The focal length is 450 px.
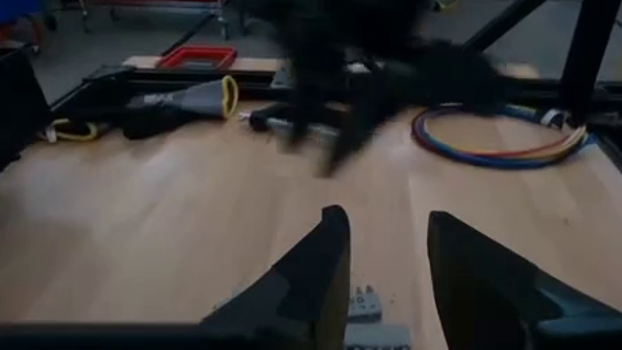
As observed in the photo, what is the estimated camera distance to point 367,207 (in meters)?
0.448

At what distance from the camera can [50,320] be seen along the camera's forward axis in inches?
13.99

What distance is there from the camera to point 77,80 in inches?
111.41

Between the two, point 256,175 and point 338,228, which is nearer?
point 338,228

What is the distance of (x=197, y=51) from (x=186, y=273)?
55.2 cm

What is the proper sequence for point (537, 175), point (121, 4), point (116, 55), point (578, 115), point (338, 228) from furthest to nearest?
point (121, 4) → point (116, 55) → point (578, 115) → point (537, 175) → point (338, 228)

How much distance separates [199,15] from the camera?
380.4cm

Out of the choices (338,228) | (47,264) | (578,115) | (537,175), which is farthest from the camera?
(578,115)

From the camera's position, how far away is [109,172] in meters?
0.526

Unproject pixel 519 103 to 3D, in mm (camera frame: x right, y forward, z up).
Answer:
(301, 613, 103)

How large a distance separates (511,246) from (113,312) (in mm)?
337

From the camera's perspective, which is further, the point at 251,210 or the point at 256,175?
the point at 256,175

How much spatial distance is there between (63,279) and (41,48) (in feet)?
11.724

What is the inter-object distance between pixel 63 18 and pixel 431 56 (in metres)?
4.295

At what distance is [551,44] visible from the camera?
309.0 cm

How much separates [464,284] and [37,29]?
393.0cm

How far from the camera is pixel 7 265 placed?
406 millimetres

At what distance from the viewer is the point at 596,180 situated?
468mm

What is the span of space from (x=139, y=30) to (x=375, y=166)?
364.8 cm

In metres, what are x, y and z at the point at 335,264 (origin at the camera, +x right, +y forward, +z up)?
(0.004, 0.076, -0.015)

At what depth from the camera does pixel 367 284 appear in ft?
1.196

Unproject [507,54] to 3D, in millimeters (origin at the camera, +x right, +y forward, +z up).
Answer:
(1369, 2956, 841)
